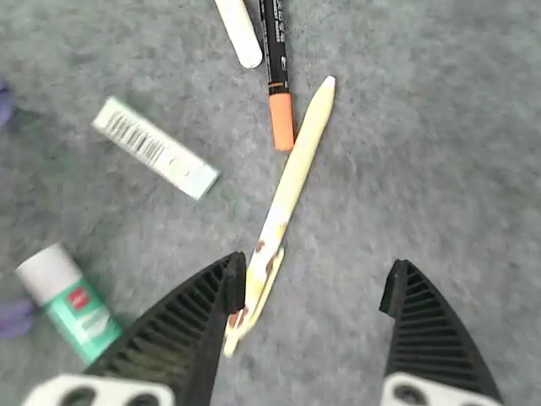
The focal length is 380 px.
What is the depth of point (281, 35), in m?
0.185
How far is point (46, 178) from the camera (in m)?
0.191
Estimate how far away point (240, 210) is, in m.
0.196
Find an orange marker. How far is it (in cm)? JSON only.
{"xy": [279, 46], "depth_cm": 18.5}
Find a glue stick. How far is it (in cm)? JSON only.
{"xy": [49, 274], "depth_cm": 17.9}
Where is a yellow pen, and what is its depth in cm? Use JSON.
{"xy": [267, 255], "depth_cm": 18.9}
